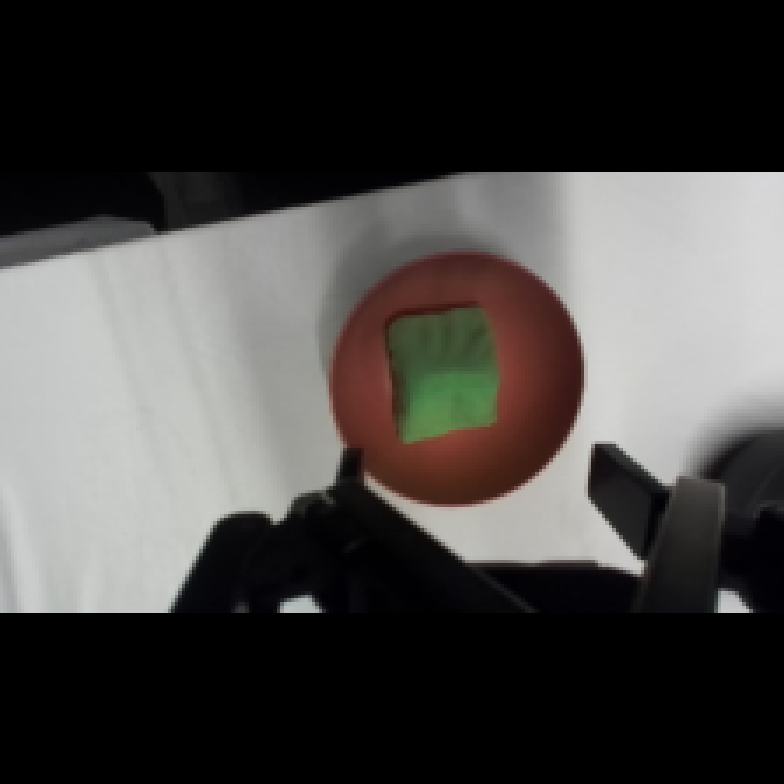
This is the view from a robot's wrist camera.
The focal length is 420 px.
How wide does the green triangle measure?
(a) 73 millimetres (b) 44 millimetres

a

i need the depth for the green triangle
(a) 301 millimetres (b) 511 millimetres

a

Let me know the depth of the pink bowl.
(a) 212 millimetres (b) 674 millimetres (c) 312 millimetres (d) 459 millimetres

c

